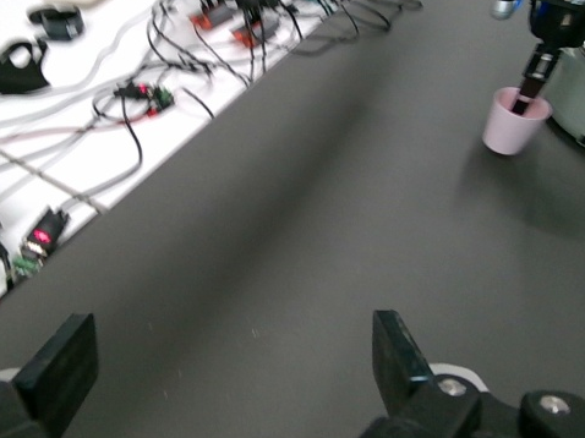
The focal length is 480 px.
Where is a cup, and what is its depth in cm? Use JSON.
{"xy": [508, 133], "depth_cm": 72.3}
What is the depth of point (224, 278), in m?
0.55
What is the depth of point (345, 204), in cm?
65.0
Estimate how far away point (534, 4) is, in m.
0.60
